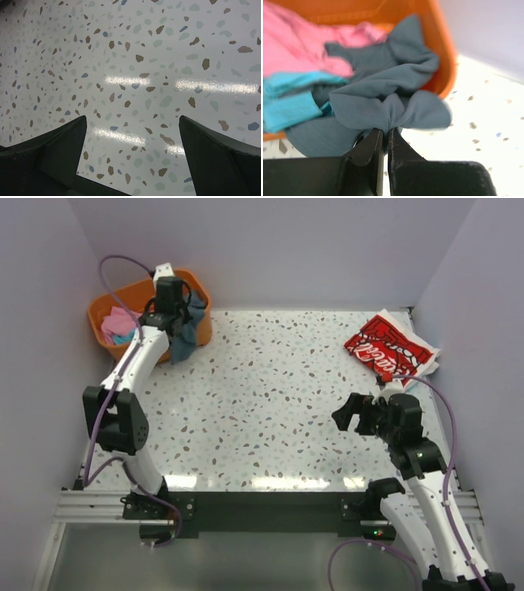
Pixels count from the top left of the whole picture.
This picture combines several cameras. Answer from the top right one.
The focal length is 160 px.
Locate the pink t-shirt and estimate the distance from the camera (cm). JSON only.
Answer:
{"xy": [299, 48], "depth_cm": 29.0}

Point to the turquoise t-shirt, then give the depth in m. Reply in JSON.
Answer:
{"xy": [287, 109], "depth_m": 0.193}

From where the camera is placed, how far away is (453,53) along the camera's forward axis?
23.5 centimetres

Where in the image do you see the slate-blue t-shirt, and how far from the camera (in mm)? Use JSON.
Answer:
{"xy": [385, 106], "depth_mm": 142}

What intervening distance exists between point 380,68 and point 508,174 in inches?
15.43

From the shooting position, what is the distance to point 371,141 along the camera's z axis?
9.7 cm

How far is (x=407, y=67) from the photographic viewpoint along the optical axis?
0.684 feet

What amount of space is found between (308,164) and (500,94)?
1.613 ft

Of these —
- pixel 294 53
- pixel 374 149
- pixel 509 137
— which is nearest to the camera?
pixel 374 149

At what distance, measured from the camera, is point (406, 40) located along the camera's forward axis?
29.6cm

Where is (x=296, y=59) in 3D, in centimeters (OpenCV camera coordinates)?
(-17.3, -7.0, 27.3)

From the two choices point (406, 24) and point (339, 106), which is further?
point (406, 24)

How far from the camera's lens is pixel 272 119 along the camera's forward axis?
0.585ft

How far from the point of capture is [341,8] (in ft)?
1.130

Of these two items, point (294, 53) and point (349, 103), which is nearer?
point (349, 103)

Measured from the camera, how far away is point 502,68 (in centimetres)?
43.5

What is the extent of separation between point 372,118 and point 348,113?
0.028m

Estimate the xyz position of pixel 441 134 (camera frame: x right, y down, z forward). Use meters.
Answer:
(0.110, 0.084, 0.381)

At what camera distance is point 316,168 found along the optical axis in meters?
0.032

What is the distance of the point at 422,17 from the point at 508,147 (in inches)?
14.64
